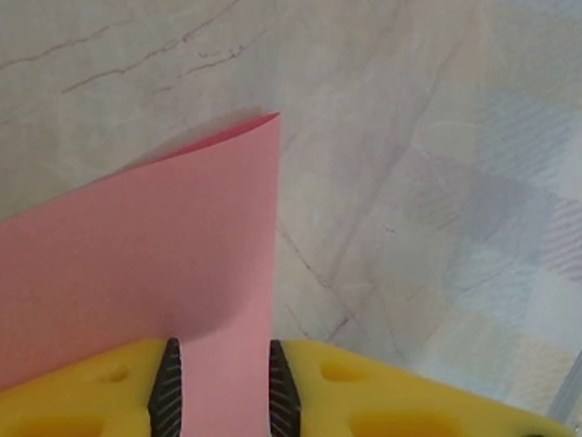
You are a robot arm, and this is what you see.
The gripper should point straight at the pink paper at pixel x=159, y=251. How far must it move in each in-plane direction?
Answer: 9 millimetres left; 19 millimetres up
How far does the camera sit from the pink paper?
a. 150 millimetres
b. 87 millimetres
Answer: b
